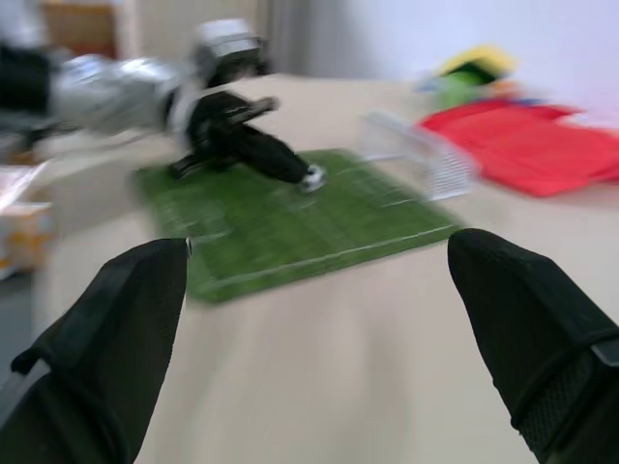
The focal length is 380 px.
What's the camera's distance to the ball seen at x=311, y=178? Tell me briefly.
The estimated depth of the ball seen at x=311, y=178 from the camera is 33 cm.

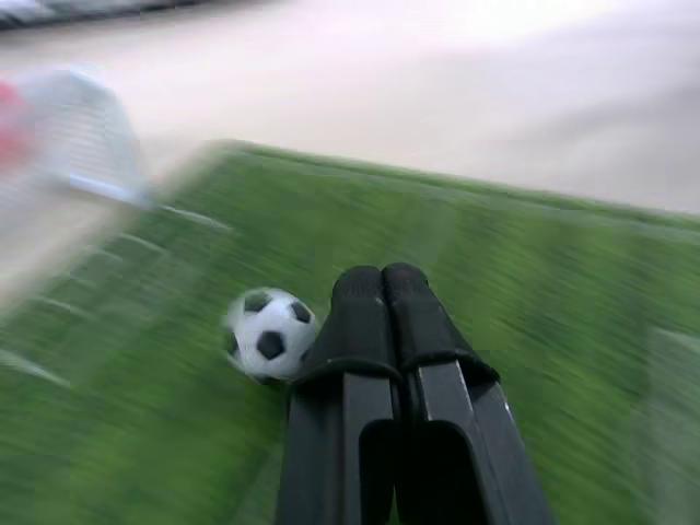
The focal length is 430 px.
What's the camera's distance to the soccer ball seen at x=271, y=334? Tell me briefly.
The estimated depth of the soccer ball seen at x=271, y=334 from the camera is 11 cm.

